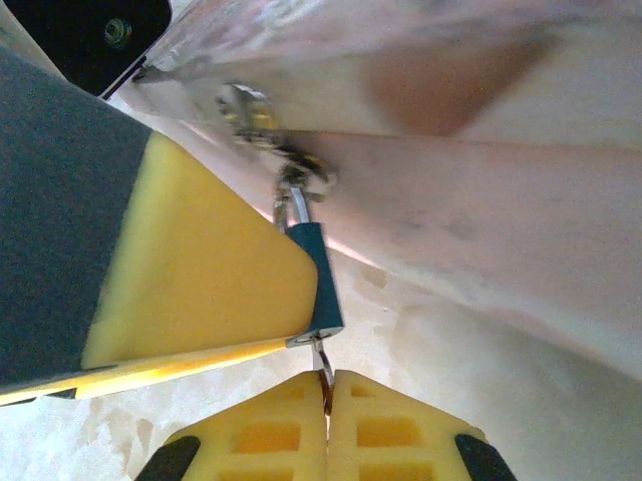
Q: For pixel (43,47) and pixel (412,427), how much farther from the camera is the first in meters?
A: 0.037
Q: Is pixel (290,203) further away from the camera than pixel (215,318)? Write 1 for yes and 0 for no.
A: 1
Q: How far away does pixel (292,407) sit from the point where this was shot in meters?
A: 0.074
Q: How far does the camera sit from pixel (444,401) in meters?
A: 0.124
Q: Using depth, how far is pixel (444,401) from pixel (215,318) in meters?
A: 0.093
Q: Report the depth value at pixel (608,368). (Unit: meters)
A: 0.111
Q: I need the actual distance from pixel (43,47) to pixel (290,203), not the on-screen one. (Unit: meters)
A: 0.081
